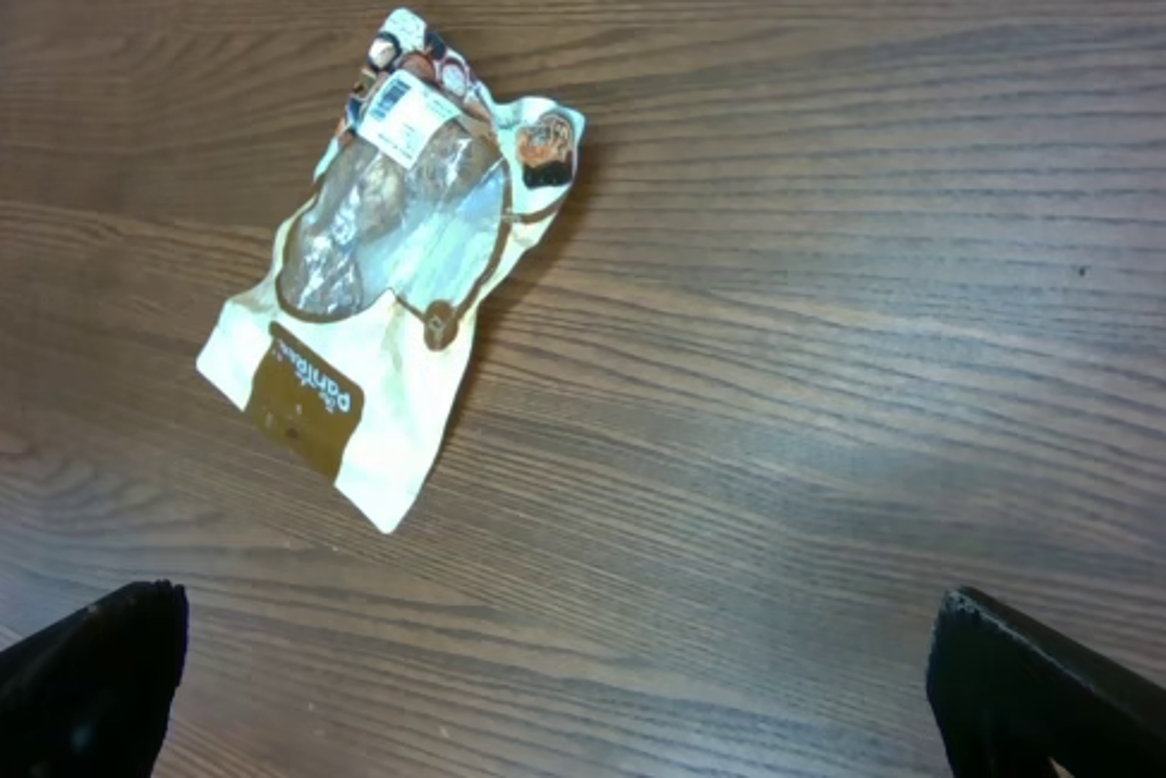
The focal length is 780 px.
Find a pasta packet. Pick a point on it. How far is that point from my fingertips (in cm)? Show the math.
Where the fingertips would meet: at (548, 628), depth ≈ 9.5 cm
Pasta packet: at (336, 350), depth ≈ 39.5 cm
Forward = object depth - fingertip depth = 39.5 - 9.5 = 30.0 cm
Right of the fingertips ≈ -10.9 cm
Down from the fingertips ≈ -3.1 cm
Straight-line distance = √(forward² + right² + down²) = √(30.0² + (-10.9)² + (-3.1)²) = 32.1 cm
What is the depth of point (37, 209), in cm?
54.8
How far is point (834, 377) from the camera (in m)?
0.317
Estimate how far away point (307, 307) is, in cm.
40.5
